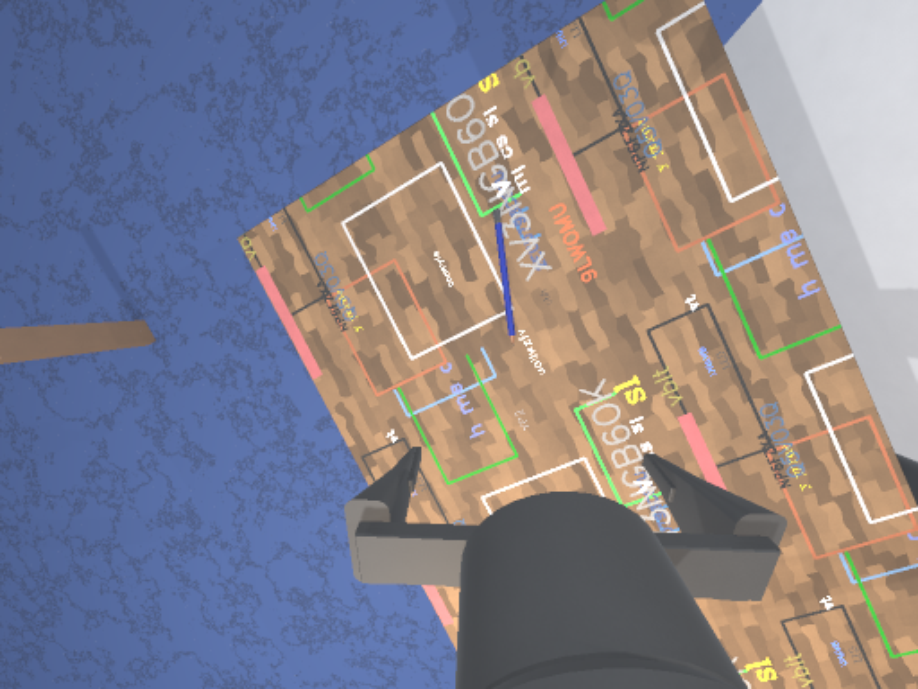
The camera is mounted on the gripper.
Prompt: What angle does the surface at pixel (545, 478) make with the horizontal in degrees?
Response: 0°

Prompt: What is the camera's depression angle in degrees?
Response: 79°

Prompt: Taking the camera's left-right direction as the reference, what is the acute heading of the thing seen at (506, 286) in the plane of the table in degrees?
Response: 82°

